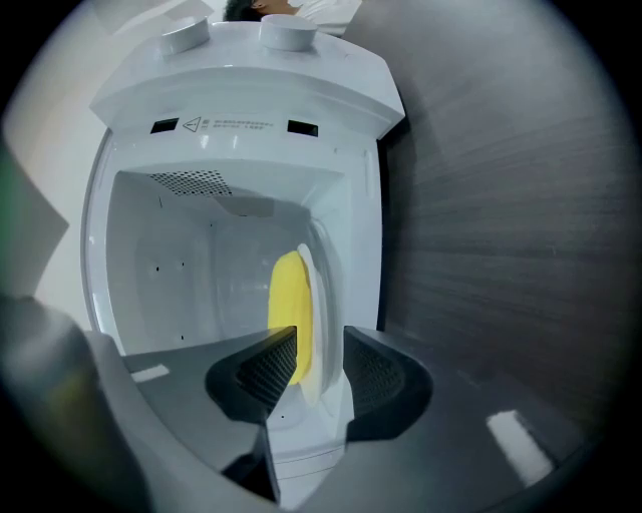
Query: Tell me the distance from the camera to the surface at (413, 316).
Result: About 4 inches.
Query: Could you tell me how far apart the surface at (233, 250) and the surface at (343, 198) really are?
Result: About 10 inches.
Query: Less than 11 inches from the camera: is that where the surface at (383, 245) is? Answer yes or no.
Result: Yes.
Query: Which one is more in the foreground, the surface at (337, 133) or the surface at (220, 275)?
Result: The surface at (337, 133).
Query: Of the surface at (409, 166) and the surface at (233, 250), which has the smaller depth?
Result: The surface at (409, 166).
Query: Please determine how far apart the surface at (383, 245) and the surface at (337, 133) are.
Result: About 4 inches.
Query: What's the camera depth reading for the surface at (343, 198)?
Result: About 4 inches.
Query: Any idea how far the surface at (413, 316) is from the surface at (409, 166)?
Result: About 5 inches.
